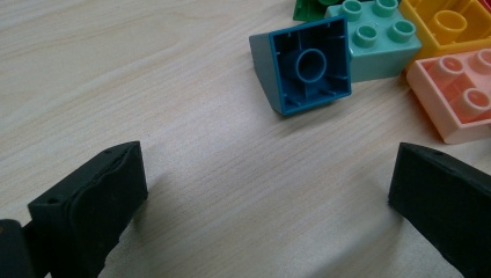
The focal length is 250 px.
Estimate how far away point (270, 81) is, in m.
0.104
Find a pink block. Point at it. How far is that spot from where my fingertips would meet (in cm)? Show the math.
Where the fingertips would meet: pixel (266, 155), depth ≈ 11.4 cm
Pink block: pixel (448, 79), depth ≈ 9.4 cm
Forward = object depth - fingertip depth = 9.4 - 11.4 = -2.0 cm
Right of the fingertips ≈ 6.7 cm
Down from the fingertips ≈ -3.0 cm
Total distance = √(forward² + right² + down²) = √((-2.0)² + 6.7² + (-3.0)²) = 7.6 cm
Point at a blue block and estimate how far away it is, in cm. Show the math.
Pixel: (299, 52)
Edges: (258, 77), (347, 57)
Size in pixels = √((347 - 258)² + (77 - 57)²) = 91 px
True size ≈ 3.8 cm
Distance from the camera = focal length × true size / size in pixels = 250 × 3.8 / 91 = 10.4 cm
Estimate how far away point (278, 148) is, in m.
0.104
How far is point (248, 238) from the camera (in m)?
0.089
